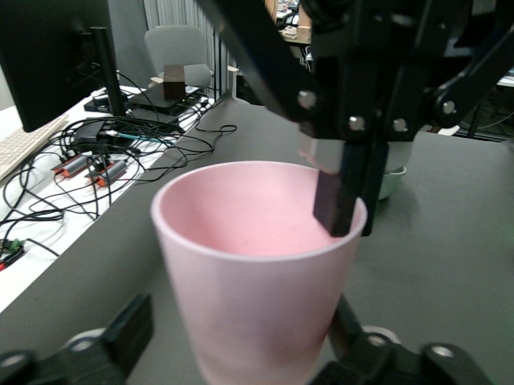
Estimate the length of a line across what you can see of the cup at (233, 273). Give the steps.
True span ≈ 6.6 cm
Endpoints: (169, 273), (348, 273)
Apparent span = 348 - 169 = 179 px
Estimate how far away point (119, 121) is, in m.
0.947
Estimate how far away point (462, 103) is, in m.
0.127
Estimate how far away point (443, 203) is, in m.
0.833
